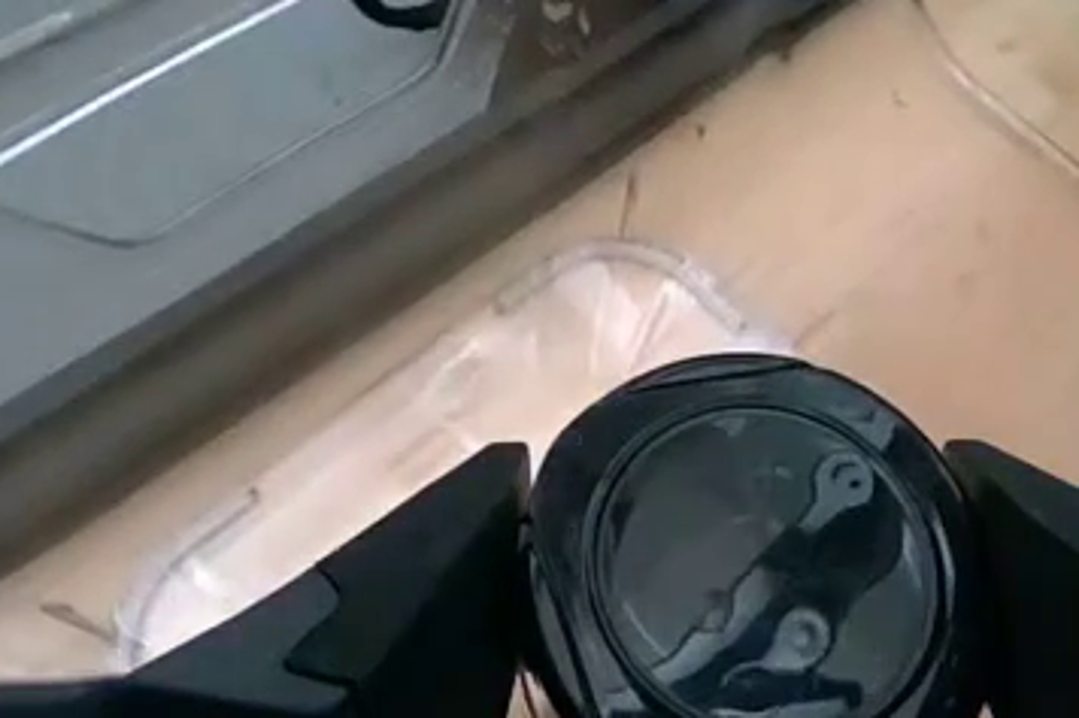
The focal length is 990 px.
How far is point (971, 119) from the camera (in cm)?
26.1
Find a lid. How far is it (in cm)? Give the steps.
Location: (756, 649)
Endpoints: (534, 595), (980, 595)
Span in the image = 980 - 534 = 446 px
True span ≈ 3.8 cm
Distance from the camera = focal length · true span / span in the image = 990 · 3.8 / 446 = 8.4 cm
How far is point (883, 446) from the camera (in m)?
0.090
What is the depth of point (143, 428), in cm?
17.6
